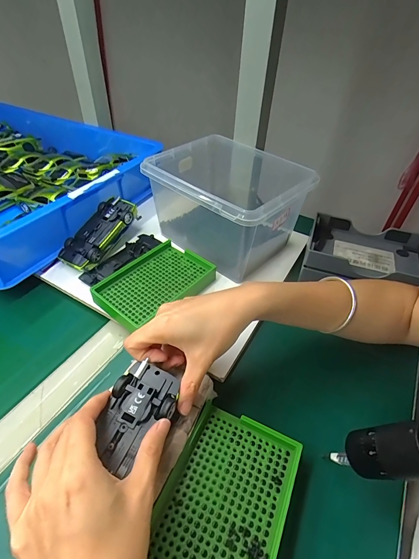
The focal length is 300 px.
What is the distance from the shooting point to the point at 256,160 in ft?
1.58

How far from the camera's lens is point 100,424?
0.23m

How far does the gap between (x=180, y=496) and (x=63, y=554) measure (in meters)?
0.10

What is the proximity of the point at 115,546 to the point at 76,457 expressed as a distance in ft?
0.17

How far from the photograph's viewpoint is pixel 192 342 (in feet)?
0.83

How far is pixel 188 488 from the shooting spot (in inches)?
9.59

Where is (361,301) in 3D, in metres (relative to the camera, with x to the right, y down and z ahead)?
(0.151, 0.022, 0.301)

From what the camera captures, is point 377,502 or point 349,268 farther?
point 349,268

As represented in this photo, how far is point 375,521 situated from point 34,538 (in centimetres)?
24.5

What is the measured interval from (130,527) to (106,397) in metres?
0.09

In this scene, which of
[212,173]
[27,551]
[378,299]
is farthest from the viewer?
[212,173]

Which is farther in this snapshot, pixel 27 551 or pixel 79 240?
pixel 79 240

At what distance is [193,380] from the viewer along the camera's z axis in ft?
0.84

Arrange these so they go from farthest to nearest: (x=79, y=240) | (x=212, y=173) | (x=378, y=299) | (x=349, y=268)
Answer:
(x=212, y=173), (x=79, y=240), (x=349, y=268), (x=378, y=299)

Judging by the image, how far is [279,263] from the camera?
0.46 m

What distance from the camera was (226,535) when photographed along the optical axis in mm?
223

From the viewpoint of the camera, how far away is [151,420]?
0.774 feet

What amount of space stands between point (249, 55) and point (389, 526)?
53.8cm

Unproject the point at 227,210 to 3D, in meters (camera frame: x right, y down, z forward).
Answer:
(0.021, -0.077, 0.338)

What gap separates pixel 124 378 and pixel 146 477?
8.3cm

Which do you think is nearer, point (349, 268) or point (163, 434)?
point (163, 434)

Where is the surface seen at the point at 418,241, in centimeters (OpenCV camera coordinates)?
(28.8, -5.2, 41.9)

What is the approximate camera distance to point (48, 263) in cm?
42.5
